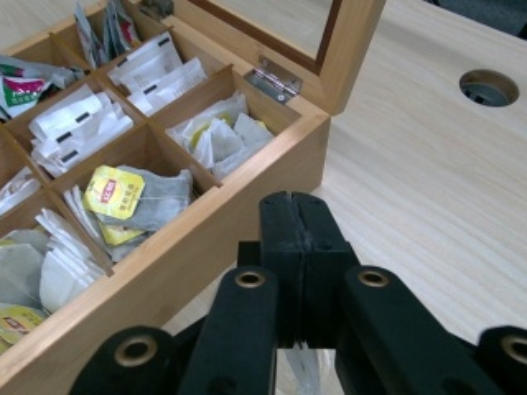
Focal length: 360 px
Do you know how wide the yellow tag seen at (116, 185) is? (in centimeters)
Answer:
3.0 cm
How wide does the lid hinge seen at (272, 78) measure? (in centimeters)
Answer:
1.8 cm
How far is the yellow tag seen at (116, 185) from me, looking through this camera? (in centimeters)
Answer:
21.1 cm
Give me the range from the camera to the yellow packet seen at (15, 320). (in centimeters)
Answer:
18.1 cm
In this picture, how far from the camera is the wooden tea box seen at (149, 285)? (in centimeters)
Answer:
18.4 cm
